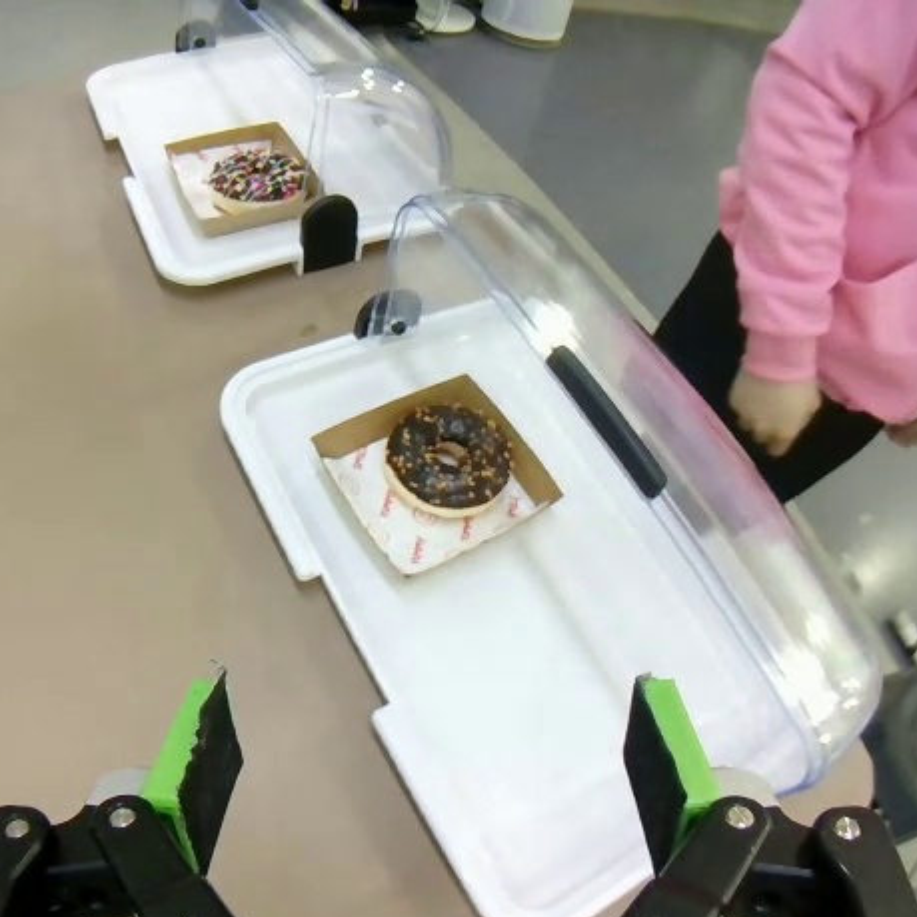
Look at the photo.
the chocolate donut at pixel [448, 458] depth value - 20.7 inches
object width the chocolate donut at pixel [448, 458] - 3.6 inches
